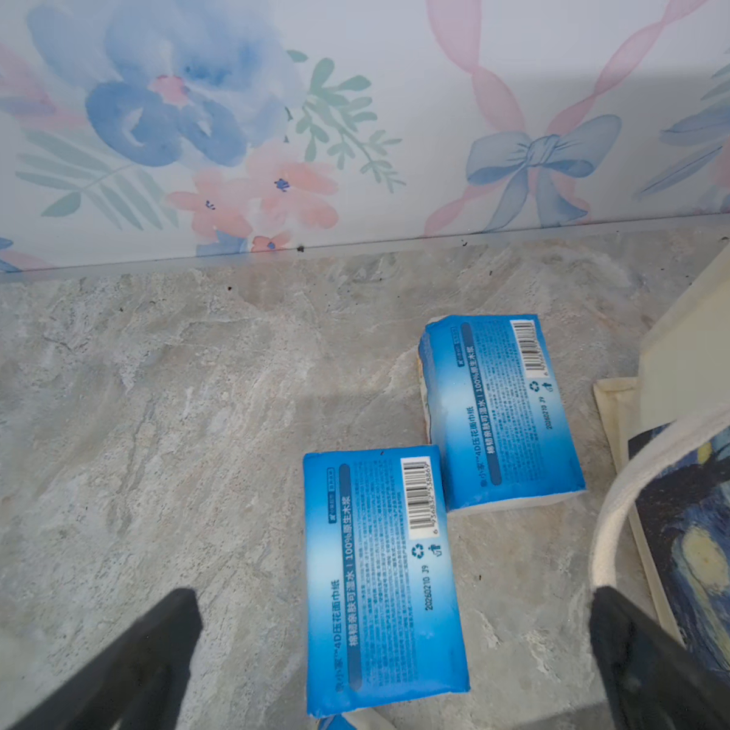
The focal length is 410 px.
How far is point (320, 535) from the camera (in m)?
0.241
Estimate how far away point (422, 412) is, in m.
0.349
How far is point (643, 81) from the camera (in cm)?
33.7
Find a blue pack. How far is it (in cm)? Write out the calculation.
Position in the image: (386, 645)
Edge pixels: (307, 586), (452, 575)
Span in the image = √((452 - 307)² + (586 - 575)²) = 145 px
Real span ≈ 8.3 cm
Depth = focal length × real span / span in the image = 410 × 8.3 / 145 = 23.5 cm
